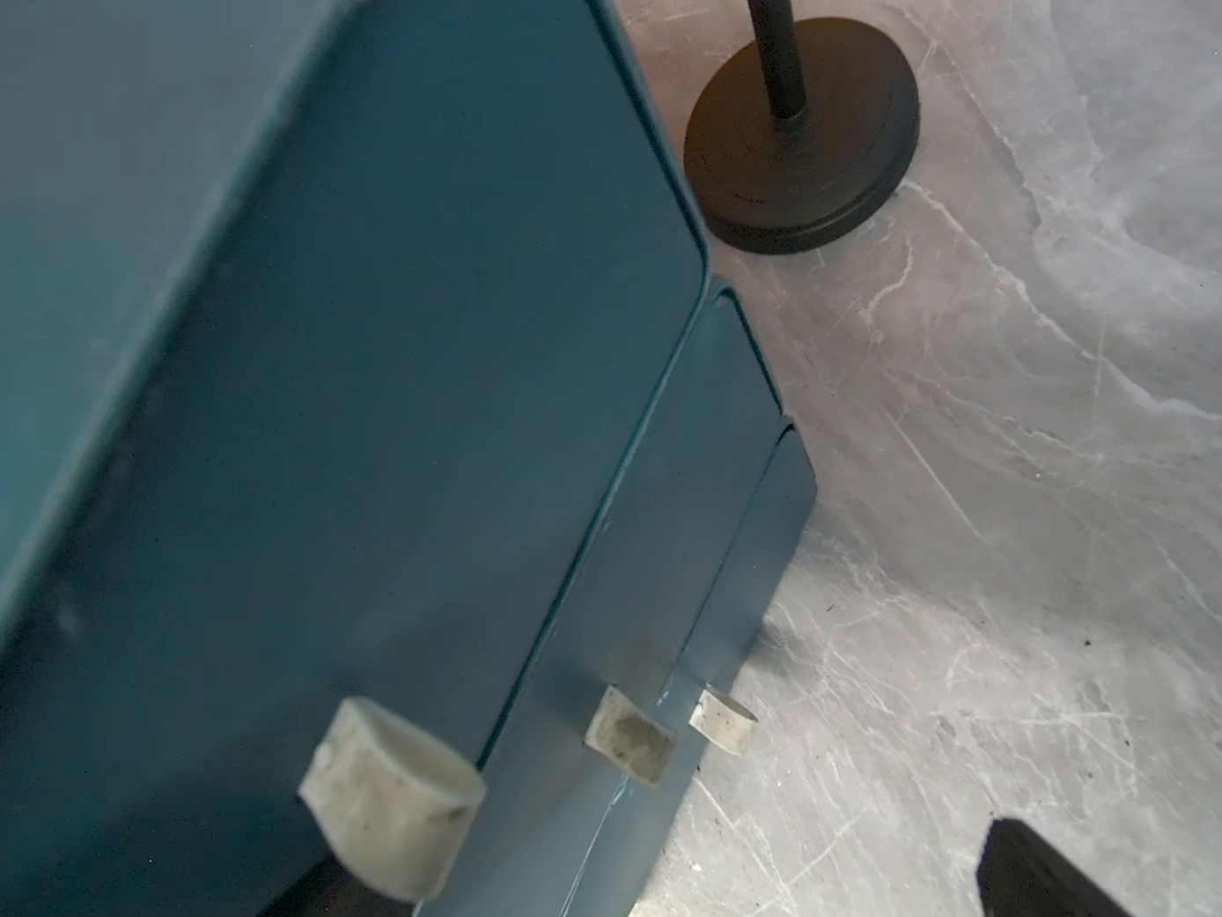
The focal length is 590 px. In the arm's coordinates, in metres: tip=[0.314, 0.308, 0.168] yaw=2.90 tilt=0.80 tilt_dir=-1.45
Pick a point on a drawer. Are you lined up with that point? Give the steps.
Drawer: pixel (602, 908)
Where the gripper would land if it went straight down: (831, 758)
Error right in the image: about -0.076 m
Error up in the image: about -0.044 m
Image right, in the arm's axes = (cos(yaw), sin(yaw)) = (cos(2.90), sin(2.90)) = (-0.971, 0.239)
Image up, in the arm's axes = (-sin(yaw), cos(yaw)) = (-0.239, -0.971)
Move = error right * image right + error up * image up = -0.076 * (-0.971, 0.239) + (-0.044) * (-0.239, -0.971) = (0.084, 0.025) m
Target = tip + move = (0.314, 0.308) + (0.084, 0.025) = (0.398, 0.333) m
Distance to move = sqrt(0.084^2 + 0.025^2) = 0.088 m
Lined up (within 0.02 m)? 0.088 >= 0.02, so no
